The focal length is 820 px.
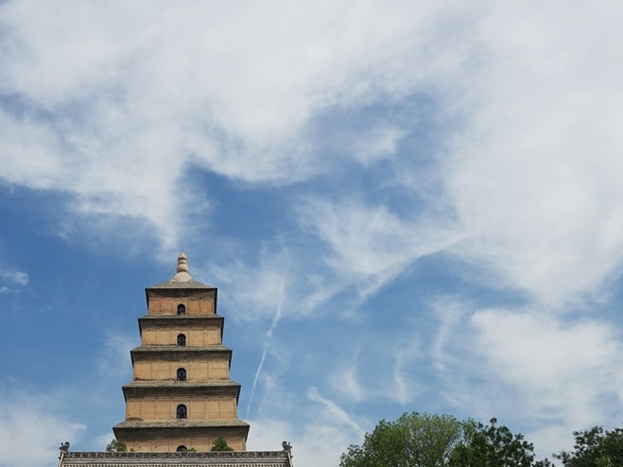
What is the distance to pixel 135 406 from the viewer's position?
42.3m

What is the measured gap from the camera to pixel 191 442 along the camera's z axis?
4143cm

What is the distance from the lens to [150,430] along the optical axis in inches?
1623

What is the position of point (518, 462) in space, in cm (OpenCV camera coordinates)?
(423, 474, 1703)

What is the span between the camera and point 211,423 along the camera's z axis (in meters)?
41.7

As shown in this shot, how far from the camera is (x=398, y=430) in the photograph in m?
26.9

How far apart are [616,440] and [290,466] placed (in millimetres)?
19061

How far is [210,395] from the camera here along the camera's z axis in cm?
4277

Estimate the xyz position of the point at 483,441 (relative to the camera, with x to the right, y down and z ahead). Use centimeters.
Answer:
(360, 441, 1738)

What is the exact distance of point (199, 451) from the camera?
38804 mm

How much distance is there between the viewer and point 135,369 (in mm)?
43411

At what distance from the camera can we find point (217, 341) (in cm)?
4504

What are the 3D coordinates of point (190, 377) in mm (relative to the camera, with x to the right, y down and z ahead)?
(-6566, 7835, 43551)
